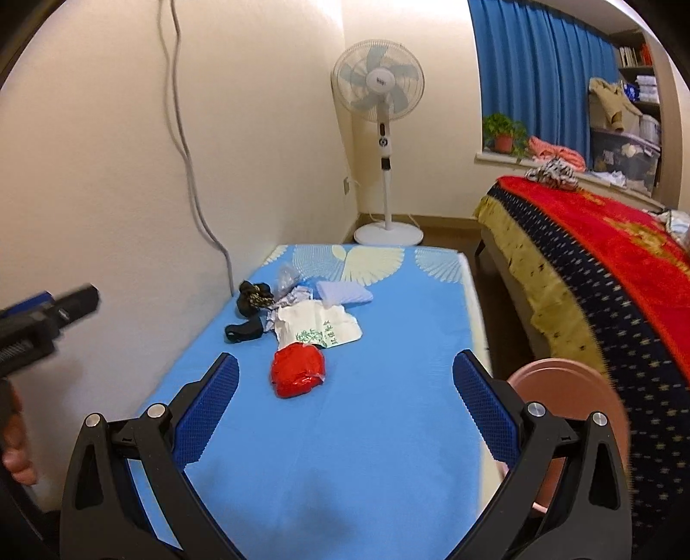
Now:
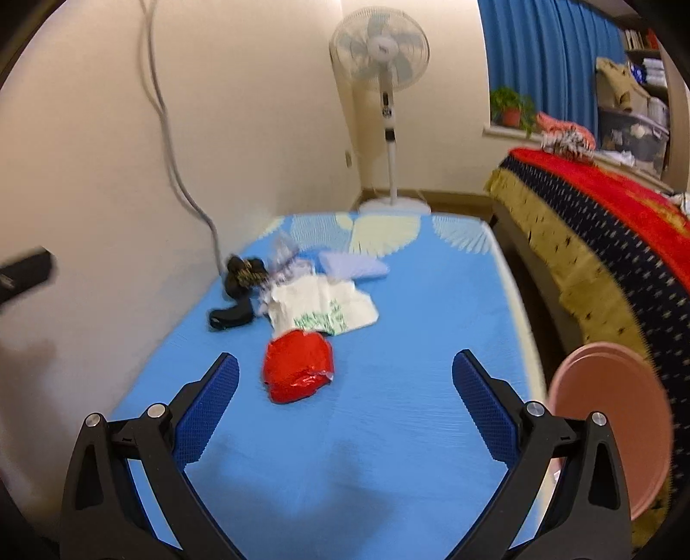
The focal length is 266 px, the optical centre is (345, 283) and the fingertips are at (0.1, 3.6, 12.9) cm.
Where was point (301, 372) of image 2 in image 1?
[300, 374]
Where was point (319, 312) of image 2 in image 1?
[315, 330]
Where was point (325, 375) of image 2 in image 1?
[318, 377]
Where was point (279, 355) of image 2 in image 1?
[283, 361]
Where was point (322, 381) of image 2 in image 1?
[316, 381]
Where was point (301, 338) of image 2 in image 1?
[300, 349]
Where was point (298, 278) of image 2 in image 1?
[299, 302]
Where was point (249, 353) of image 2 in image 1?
[259, 361]
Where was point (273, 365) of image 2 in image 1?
[279, 368]
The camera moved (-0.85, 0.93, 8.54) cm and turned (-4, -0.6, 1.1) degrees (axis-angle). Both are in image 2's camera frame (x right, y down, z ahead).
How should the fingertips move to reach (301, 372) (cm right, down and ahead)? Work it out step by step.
Match in image 1: (300, 374)
Lens distortion: too large to triangulate
Depth by eye ≈ 23.6 cm
Right of the camera ≈ -4.1 cm
Down from the camera ≈ 8.4 cm
From the fingertips = (right, down, depth) - fingertips = (-4.1, 8.4, 23.6) - (0.1, 3.6, 12.9) = (-4.2, 4.8, 10.7) cm
Between the fingers? no
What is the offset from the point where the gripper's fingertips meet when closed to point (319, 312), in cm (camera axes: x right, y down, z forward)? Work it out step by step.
Match in image 1: (315, 330)
Lens distortion: small
Without the rotation = (315, 330) rotated by (4, 0.6, -1.1) degrees = (319, 312)
Disparity in x = 319 - 319 = 0 px, too small to triangulate
Depth by eye ≈ 31.0 cm
Right of the camera = (x - centre x) × depth / focal length = (319 - 345) × 31.0 / 266 = -3.0 cm
Down from the camera = (y - centre y) × depth / focal length = (312 - 283) × 31.0 / 266 = 3.4 cm
From the fingertips = (right, down, depth) - fingertips = (-3.0, 3.4, 31.0) - (0.1, 3.6, 12.9) = (-3.1, -0.2, 18.1) cm
Between the fingers? no
